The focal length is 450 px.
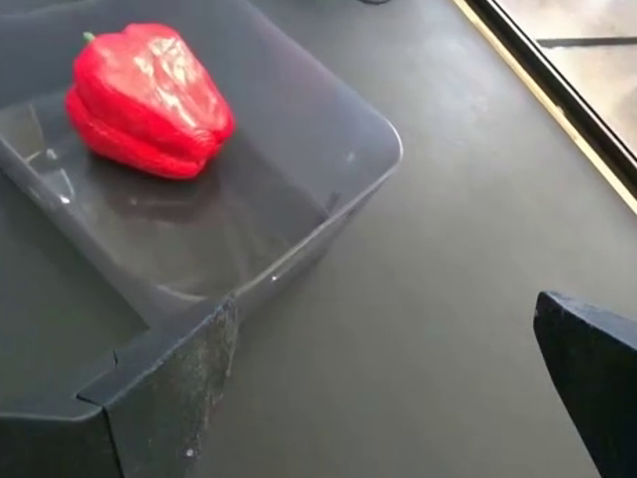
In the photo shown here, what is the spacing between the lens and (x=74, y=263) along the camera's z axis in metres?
0.232

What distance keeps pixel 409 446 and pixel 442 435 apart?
21 mm

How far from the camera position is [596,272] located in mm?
332

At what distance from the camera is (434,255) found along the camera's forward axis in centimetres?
29.7

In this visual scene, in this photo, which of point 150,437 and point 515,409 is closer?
point 150,437

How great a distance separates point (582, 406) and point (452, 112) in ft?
1.105

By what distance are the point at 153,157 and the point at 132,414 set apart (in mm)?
201

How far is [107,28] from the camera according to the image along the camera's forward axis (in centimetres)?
28.9

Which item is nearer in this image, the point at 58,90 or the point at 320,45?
the point at 58,90

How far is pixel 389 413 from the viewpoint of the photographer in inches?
9.25

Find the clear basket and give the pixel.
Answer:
[328, 201]

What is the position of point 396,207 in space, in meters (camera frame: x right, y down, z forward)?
(0.055, -0.022, 0.310)

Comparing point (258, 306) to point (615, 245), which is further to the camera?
point (615, 245)

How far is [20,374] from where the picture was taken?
0.660 feet

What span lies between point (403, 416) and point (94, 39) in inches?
9.68

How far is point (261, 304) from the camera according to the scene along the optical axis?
0.246m

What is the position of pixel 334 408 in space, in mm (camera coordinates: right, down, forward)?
(8, 86, 228)

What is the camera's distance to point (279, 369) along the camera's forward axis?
231mm
